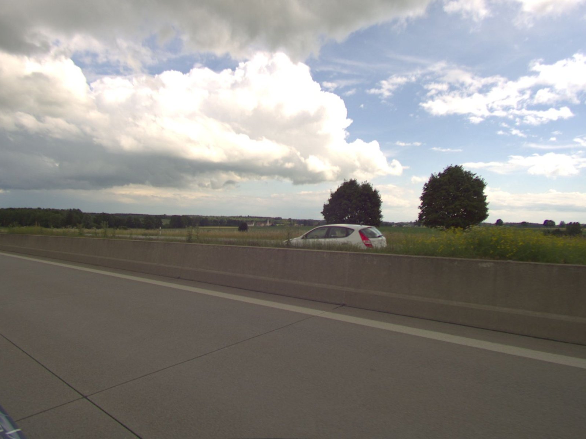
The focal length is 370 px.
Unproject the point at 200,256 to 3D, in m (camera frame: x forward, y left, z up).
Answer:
(9.08, 2.33, -0.90)

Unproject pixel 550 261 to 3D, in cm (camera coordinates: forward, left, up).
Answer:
(487, -329, -52)

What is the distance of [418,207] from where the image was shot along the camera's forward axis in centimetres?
3759

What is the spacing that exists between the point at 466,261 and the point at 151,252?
8313mm

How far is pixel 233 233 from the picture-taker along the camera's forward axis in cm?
4219

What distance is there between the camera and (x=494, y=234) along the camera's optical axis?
5991 millimetres

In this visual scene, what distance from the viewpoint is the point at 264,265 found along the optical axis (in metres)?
7.72

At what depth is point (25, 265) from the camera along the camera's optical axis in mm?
13026

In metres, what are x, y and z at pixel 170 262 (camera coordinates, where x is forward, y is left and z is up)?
(9.82, 3.35, -1.15)

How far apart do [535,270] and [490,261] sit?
50cm

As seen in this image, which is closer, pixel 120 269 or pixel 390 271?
pixel 390 271

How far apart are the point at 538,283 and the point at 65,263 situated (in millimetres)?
14765

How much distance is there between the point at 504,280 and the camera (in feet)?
16.6

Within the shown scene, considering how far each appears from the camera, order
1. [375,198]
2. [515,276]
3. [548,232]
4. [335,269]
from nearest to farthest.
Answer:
[515,276], [548,232], [335,269], [375,198]

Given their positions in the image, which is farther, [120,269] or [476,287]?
[120,269]

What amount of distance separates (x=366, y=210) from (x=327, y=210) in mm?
4236

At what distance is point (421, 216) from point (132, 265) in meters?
31.4

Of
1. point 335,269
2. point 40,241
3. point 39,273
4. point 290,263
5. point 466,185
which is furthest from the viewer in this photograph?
point 466,185

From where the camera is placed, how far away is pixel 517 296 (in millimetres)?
4967

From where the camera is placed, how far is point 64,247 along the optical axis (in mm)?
14588

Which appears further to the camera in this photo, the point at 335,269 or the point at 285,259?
the point at 285,259

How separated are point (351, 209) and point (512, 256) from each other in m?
34.9

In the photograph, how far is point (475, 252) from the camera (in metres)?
5.67
